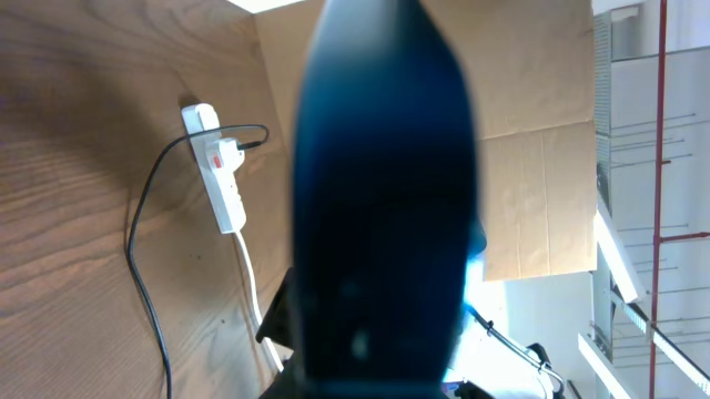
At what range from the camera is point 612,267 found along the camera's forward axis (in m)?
2.636

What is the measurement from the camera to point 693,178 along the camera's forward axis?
2.512 meters

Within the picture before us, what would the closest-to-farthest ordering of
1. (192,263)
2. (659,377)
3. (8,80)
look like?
(8,80), (192,263), (659,377)

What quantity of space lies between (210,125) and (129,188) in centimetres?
17.6

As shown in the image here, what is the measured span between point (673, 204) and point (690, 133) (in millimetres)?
511

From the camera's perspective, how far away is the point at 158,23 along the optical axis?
50.5cm

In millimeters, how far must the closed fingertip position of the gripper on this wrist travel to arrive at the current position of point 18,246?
327

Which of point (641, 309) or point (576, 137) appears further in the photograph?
point (641, 309)

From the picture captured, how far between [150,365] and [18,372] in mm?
138

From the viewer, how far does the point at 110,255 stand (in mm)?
366

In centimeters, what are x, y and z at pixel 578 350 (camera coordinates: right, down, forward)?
(208.3, 142.8, 337.5)

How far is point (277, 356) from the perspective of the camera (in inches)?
27.78

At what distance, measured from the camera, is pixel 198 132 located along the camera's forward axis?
52.9 centimetres

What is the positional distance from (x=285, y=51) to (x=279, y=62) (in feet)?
0.105

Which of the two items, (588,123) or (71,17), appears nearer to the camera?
(71,17)

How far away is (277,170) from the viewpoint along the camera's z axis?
2.891 feet

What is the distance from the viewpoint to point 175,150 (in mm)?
501

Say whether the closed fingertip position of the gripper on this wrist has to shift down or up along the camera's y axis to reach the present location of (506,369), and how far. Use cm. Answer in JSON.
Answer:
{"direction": "down", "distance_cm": 13.8}

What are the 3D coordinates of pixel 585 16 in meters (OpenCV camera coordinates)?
(0.484, -0.393, 0.761)

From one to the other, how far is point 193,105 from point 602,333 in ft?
12.642

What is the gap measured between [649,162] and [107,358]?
3.191 m

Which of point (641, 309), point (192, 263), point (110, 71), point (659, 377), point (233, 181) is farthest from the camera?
point (659, 377)

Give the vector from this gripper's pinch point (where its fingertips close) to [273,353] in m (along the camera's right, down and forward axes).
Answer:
(-0.164, 0.263, 0.602)

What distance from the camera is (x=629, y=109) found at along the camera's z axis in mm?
2429

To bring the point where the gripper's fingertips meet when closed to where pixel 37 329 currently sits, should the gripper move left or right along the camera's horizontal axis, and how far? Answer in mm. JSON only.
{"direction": "left", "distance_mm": 257}

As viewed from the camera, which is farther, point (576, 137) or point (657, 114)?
point (657, 114)

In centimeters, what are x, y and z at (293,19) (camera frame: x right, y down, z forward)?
(-15.8, -44.1, 87.6)
